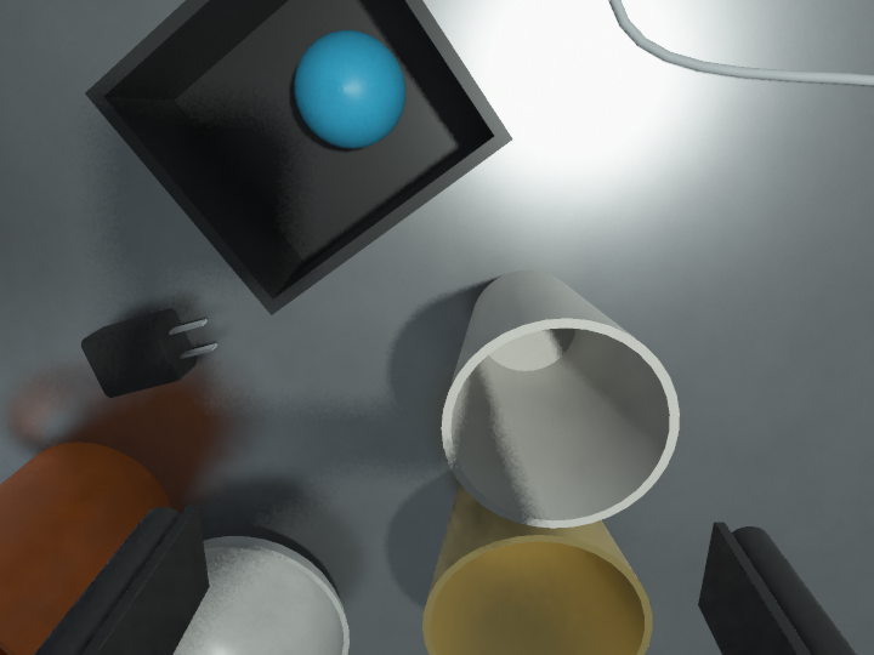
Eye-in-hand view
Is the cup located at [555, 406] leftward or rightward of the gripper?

right

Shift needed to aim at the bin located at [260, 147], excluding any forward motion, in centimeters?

left 8.7 cm; up 5.8 cm

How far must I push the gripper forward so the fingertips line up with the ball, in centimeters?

14.7 cm

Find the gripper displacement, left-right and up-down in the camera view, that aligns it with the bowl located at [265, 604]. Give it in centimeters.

left 10.9 cm; down 19.5 cm

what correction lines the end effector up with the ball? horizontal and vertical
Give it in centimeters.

left 3.9 cm; up 7.9 cm

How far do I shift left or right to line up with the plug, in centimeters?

left 14.3 cm

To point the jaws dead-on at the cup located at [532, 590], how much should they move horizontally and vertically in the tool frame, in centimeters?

right 3.9 cm; down 15.2 cm

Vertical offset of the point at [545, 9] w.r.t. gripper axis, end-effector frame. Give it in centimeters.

up 11.1 cm

